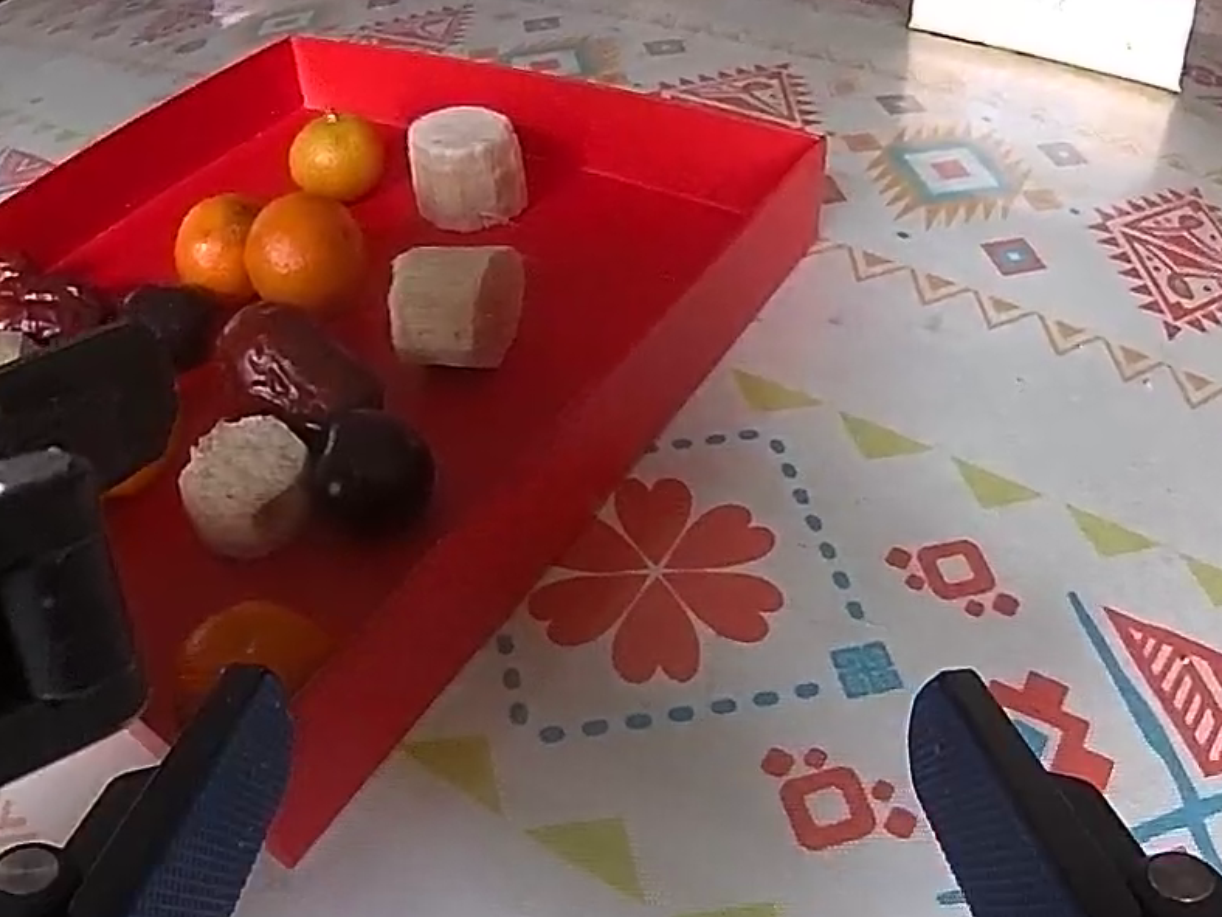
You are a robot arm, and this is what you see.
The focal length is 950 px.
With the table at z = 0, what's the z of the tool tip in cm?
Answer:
4.9
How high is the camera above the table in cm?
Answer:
16.5
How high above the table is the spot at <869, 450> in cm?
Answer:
0.0
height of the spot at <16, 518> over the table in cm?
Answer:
12.4
